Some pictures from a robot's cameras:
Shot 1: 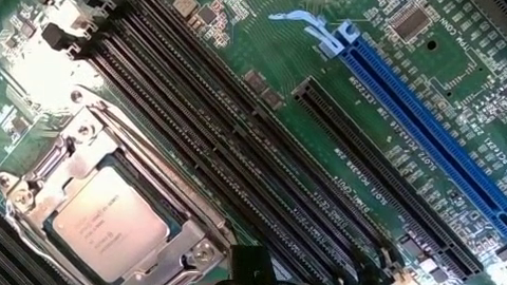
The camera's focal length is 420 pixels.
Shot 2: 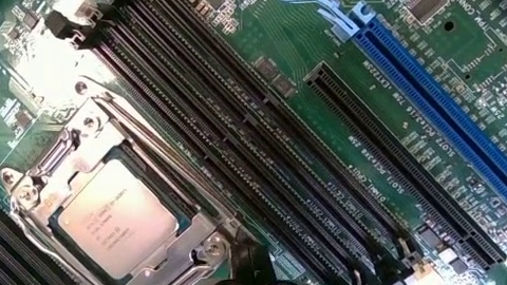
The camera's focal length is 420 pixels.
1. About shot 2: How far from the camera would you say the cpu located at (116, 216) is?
16.8 centimetres.
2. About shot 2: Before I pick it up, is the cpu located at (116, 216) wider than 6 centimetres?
no
